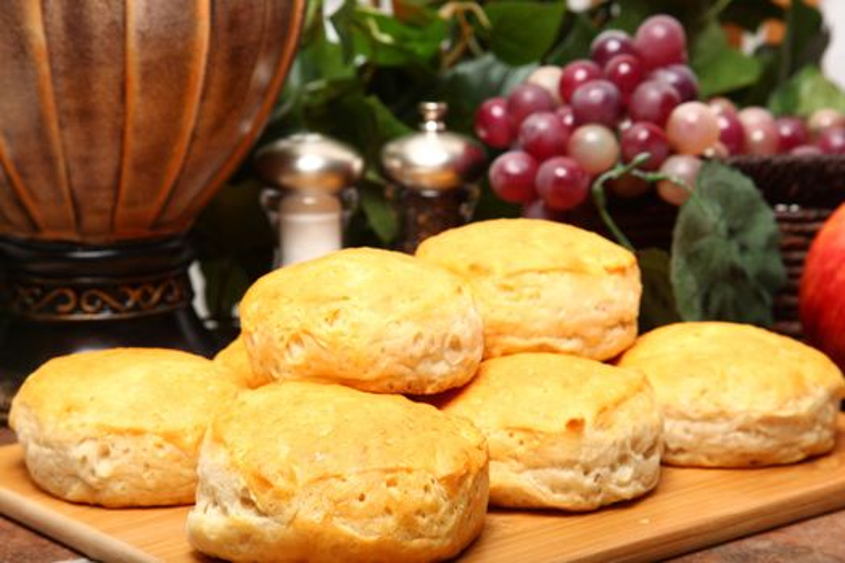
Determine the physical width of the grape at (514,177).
Around 21 mm, I'd say.

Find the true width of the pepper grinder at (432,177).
Something like 39 mm.

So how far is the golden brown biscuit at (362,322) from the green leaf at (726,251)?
It comes to 236 mm.

